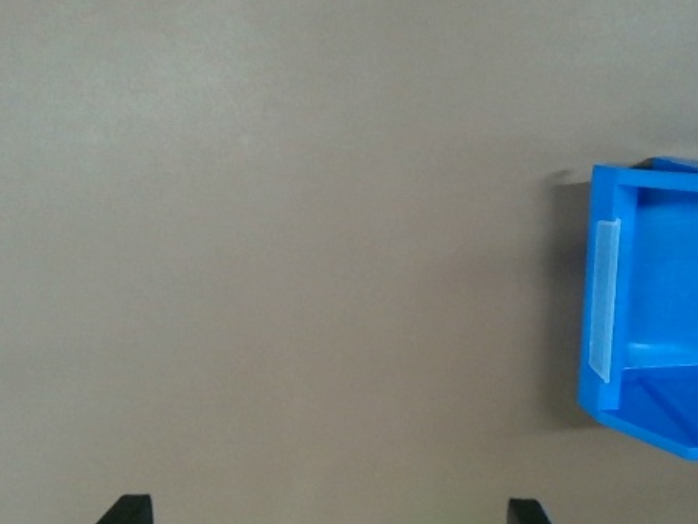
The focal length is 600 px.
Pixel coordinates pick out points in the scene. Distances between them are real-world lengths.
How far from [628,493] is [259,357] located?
1.450 ft

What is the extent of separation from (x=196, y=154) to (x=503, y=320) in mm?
344

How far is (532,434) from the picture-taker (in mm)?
640

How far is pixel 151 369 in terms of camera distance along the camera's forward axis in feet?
2.09

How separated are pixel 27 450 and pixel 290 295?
0.35 m

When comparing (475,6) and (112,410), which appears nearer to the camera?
(475,6)

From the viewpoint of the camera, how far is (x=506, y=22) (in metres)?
0.55

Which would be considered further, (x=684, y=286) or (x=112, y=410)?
(x=112, y=410)

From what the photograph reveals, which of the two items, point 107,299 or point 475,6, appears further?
point 107,299

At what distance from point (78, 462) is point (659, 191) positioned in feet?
2.23

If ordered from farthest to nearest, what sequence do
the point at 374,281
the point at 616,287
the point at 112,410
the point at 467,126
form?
the point at 112,410, the point at 374,281, the point at 467,126, the point at 616,287

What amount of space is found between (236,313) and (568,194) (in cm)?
35.0

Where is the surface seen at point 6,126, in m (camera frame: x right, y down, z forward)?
(-0.322, -0.127, 0.583)

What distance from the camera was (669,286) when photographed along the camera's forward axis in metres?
0.60

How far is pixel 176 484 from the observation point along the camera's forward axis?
669mm

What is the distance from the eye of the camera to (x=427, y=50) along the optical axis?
555mm

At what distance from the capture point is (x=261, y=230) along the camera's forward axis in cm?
59.7

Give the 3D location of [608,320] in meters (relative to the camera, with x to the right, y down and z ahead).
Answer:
(0.239, 0.054, 0.543)

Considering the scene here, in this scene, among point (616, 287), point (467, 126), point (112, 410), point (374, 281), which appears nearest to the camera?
point (616, 287)

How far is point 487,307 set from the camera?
1.997 feet

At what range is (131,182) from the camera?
0.59 meters

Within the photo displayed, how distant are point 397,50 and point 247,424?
0.41 meters

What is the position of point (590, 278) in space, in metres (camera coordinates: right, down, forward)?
(0.231, 0.016, 0.568)
